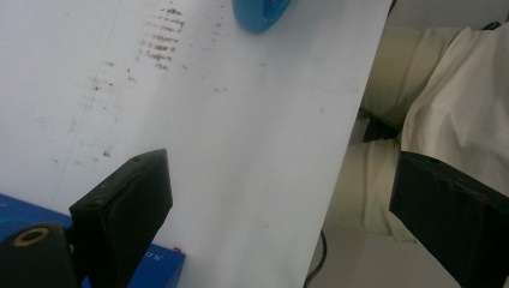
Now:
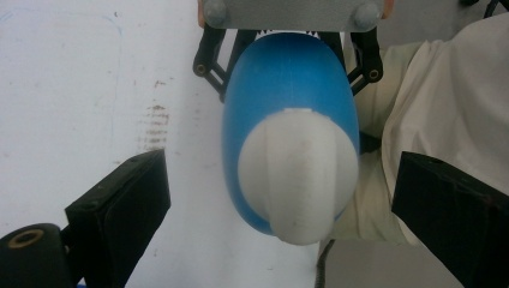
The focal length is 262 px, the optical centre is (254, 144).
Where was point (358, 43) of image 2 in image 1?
moved
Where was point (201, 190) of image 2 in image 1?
[202, 115]
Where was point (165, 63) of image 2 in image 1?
out of view
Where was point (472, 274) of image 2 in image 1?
on the gripper
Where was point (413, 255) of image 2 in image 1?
[395, 277]
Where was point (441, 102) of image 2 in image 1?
[481, 85]
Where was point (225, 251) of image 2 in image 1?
[215, 193]
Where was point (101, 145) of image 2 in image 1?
[96, 41]
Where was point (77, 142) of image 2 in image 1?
[68, 31]
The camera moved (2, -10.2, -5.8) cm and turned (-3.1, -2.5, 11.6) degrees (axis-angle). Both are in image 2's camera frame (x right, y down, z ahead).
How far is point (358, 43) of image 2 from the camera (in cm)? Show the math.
Same point in image 1: it moved, so can't triangulate
Depth ≈ 14.0 cm
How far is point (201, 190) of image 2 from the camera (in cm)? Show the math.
Same point in image 1: (202, 115)
Lens distortion: small
Corrected for the turn = (202, 115) rotated by (3.1, 2.5, -11.6) degrees = (207, 111)
Disparity in y = 111 - 190 = -79 px
Pixels from centre = 111 - 144 = -33 px
Depth = (focal length * move down - pixels from centre * move ahead) / disparity = (262 * (-10.2) - (-33) * (-5.8)) / (-79) = (-2672.4 - 191.4) / (-79) = -2863.8 / (-79) = 36.3 cm
